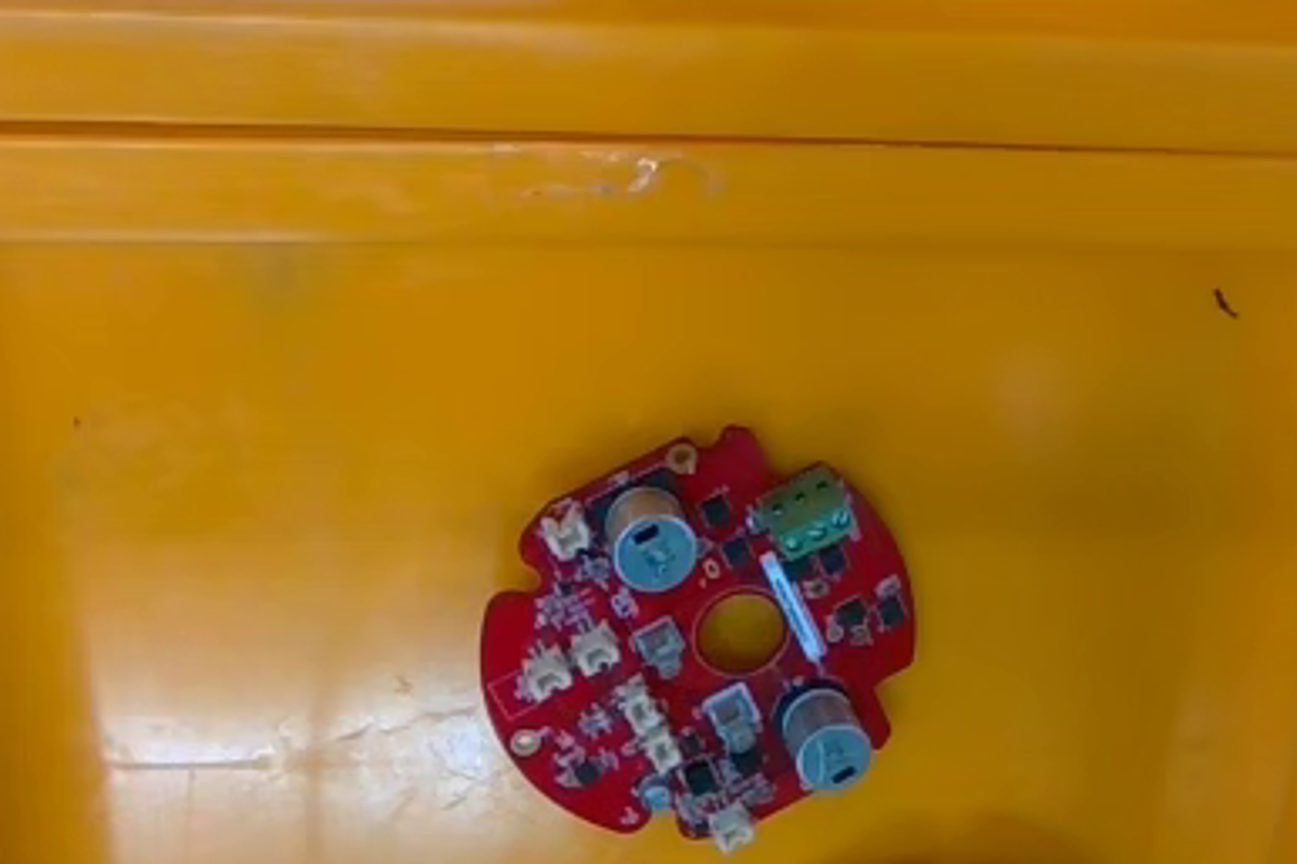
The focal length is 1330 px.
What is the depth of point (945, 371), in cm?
26.8
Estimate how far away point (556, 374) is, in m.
0.260
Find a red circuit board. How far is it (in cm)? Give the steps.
Location: (596, 697)
Opposite edges: (517, 766), (872, 511)
Apparent span = sqrt((872 - 517)^2 + (766 - 511)^2) = 437 px
Physical span ≈ 9.1 cm
Depth = focal length * physical span / apparent span = 1330 * 9.1 / 437 = 27.7 cm
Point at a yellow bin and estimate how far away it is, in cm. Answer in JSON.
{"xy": [1184, 159], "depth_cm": 18.9}
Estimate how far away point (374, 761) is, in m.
0.291
